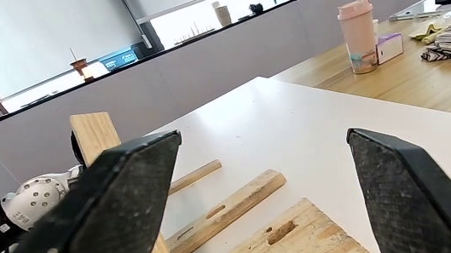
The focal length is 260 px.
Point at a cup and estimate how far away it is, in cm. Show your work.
Location: (354, 14)
Edges: (352, 2), (371, 71)
Apparent span = √((371 - 352)² + (71 - 2)²) = 72 px
Actual span ≈ 18.1 cm
Distance = focal length × actual span / apparent span = 260 × 18.1 / 72 = 65.4 cm
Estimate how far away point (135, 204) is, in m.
0.069
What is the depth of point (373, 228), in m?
0.083
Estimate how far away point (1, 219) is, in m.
0.352
